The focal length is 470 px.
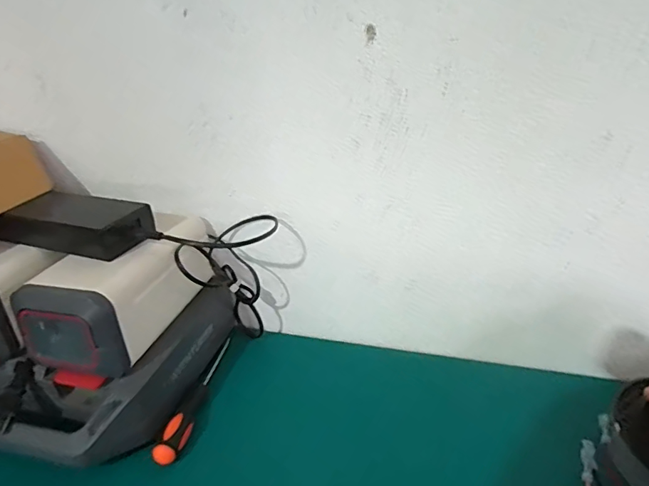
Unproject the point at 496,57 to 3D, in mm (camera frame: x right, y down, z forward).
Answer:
(160, -172, 425)

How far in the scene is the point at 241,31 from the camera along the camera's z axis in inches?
18.86

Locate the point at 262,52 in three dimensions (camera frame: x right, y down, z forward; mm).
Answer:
(-64, -199, 482)

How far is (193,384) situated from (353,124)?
0.332m

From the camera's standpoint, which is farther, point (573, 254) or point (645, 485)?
point (573, 254)

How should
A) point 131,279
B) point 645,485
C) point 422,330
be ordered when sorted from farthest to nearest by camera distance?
point 422,330 > point 131,279 > point 645,485

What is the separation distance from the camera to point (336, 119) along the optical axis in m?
0.491

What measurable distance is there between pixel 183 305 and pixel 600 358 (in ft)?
1.546

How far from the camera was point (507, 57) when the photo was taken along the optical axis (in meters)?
0.421

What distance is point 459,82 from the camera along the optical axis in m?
0.440

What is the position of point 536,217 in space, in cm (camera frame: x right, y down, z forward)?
(21.6, -2.7, 47.3)

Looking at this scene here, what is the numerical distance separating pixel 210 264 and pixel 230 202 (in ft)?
0.263

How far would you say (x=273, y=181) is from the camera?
555 millimetres

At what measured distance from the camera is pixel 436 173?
1.574ft

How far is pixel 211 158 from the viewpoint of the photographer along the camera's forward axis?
567 mm

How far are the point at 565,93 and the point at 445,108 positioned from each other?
0.351ft

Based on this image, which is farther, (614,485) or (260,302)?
(260,302)

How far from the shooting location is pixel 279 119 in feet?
1.693

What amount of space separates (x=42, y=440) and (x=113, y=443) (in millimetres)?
62

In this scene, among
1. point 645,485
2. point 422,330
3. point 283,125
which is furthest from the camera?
point 422,330

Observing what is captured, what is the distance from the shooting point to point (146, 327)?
489 millimetres

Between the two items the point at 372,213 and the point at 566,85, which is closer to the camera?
the point at 566,85

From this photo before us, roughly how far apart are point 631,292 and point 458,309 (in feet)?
0.580
